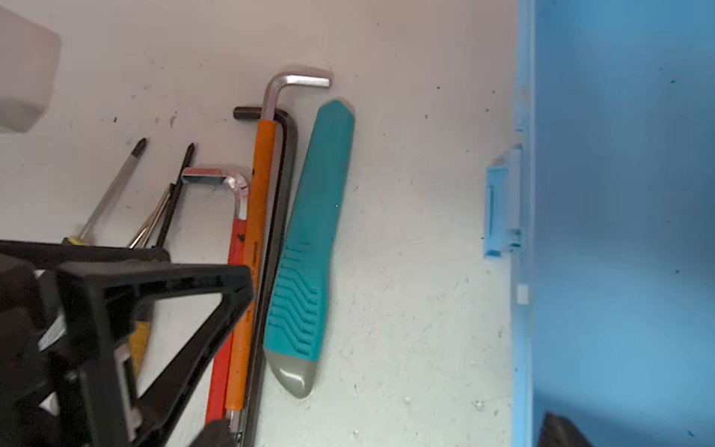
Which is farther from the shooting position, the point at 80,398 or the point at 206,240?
the point at 206,240

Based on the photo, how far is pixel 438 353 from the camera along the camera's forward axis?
0.28 meters

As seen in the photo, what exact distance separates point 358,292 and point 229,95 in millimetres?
152

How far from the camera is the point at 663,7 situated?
26.6 centimetres

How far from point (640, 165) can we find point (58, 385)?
269 millimetres

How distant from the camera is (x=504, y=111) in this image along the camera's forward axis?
28.5cm

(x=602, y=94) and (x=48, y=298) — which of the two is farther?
(x=602, y=94)

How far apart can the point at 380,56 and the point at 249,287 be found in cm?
16.6

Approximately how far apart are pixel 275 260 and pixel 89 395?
0.17m

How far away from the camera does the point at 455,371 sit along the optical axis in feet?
0.91

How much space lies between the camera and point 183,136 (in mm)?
343

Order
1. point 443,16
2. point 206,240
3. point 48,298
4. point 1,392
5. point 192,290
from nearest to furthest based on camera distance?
point 1,392
point 48,298
point 192,290
point 443,16
point 206,240

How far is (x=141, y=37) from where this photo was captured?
0.36m

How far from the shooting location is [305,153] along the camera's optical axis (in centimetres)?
31.8

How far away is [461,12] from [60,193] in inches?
11.74

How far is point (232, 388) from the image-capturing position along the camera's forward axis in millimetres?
301

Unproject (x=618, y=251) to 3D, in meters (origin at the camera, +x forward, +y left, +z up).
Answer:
(0.259, -0.136, -0.013)

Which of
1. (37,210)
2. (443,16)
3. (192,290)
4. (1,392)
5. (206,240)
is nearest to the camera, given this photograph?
(1,392)

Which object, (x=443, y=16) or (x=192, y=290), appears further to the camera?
(x=443, y=16)

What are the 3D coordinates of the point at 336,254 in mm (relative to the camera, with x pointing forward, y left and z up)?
(304, 12, -15)

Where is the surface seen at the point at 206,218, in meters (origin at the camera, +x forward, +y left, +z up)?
(0.331, 0.097, 0.005)

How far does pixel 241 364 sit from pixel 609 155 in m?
0.23

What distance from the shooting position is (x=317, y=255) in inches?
11.55
